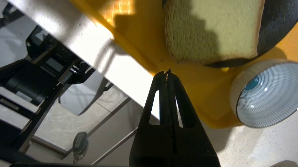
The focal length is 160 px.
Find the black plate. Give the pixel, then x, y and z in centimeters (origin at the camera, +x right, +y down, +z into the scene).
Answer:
(278, 22), at (18.4, -8.7, 22.9)

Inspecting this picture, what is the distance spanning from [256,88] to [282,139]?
21.4 centimetres

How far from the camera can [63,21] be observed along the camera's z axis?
21.2cm

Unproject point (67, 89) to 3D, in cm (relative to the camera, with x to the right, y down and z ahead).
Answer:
(-44.3, 3.4, 87.3)

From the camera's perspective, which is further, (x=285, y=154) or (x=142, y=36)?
(x=285, y=154)

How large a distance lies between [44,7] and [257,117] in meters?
0.36

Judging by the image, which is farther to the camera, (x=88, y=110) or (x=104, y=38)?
(x=88, y=110)

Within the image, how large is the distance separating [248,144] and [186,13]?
356 mm

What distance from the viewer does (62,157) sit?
1372 mm

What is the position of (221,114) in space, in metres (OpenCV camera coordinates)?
(0.144, 0.063, 0.322)

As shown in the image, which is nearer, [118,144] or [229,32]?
[229,32]

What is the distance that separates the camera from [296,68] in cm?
22.6

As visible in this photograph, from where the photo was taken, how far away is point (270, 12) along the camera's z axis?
223mm

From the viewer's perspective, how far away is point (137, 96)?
281 millimetres

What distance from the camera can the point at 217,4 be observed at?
20.0 centimetres

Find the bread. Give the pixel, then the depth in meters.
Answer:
(212, 27), 0.214 meters

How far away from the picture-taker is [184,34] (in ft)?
0.69

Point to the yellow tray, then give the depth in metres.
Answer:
(144, 42), 0.238 metres

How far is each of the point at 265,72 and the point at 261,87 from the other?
0.03 meters

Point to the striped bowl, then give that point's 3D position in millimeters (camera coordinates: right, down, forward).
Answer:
(270,95), at (209, 20, 275)

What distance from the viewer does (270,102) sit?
0.903 feet
